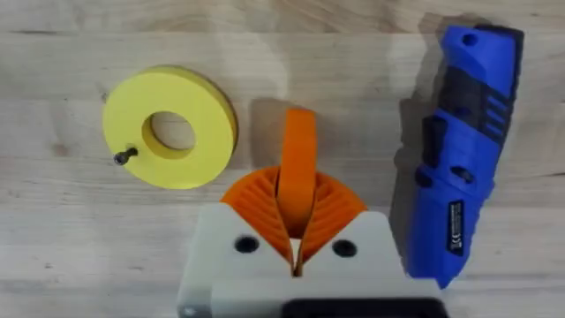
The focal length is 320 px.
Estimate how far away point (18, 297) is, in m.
0.325
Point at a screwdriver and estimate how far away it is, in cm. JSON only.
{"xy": [459, 151], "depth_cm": 20.8}
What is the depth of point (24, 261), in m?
0.301
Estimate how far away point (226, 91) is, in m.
0.224
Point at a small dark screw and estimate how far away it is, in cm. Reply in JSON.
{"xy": [124, 158], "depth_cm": 21.7}
